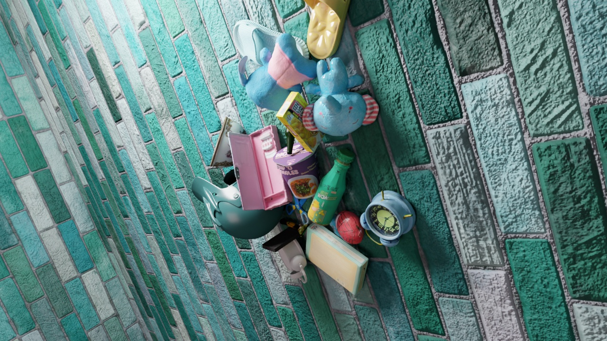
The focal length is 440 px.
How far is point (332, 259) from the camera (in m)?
1.22
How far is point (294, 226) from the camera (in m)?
1.32
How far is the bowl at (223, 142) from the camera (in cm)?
133.0
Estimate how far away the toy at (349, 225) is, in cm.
116.8
